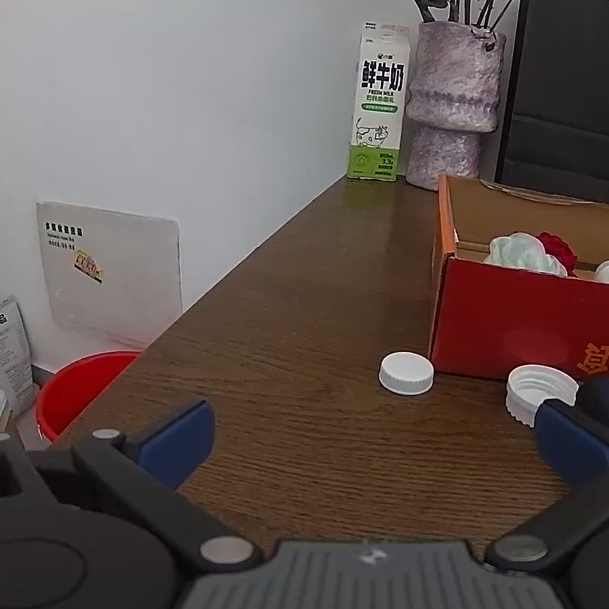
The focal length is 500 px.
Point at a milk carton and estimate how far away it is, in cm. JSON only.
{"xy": [385, 43], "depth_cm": 65.8}
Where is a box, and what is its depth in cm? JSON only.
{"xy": [497, 319], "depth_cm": 26.5}
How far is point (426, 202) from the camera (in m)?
0.649
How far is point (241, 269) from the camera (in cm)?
39.4
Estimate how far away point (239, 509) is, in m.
0.182
